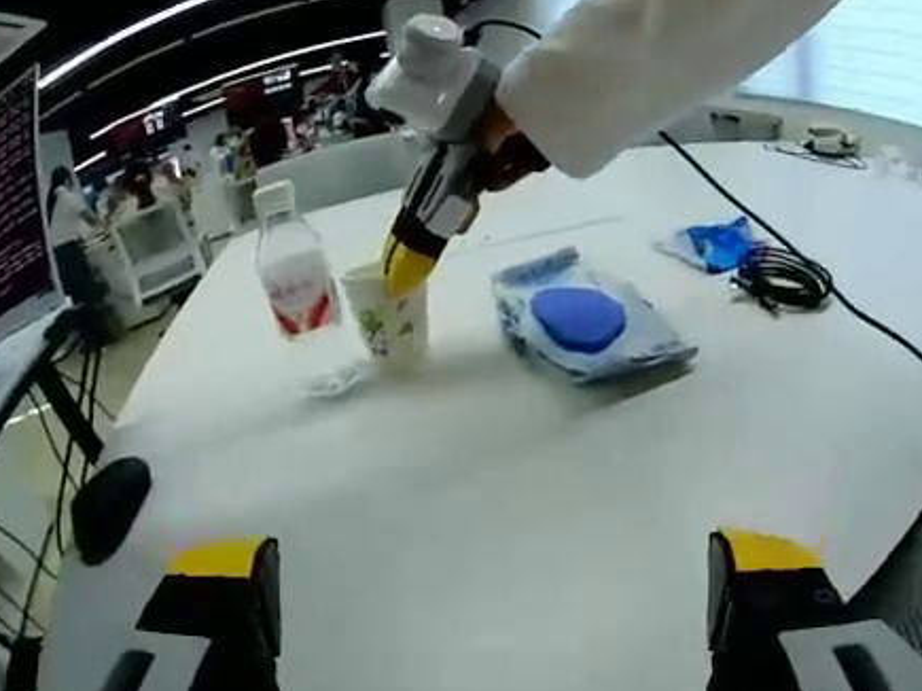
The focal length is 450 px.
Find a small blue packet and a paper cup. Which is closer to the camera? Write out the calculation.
Small blue packet: pixel (569, 314), depth: about 39.8 cm
Paper cup: pixel (393, 325), depth: about 34.9 cm
Comparison: 34.9 < 39.8
Answer: paper cup
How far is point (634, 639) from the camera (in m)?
0.163
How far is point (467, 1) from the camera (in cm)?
503.5
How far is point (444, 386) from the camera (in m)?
0.352
